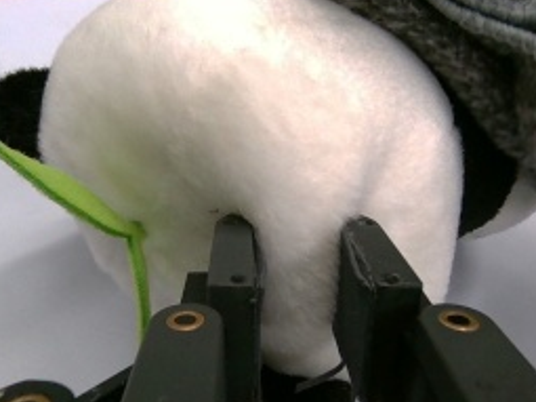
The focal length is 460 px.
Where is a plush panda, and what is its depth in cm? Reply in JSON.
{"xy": [228, 99], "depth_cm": 10.7}
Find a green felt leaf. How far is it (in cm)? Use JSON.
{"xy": [57, 186], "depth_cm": 10.6}
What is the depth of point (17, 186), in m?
0.202
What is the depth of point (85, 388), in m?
0.159
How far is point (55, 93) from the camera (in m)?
0.106
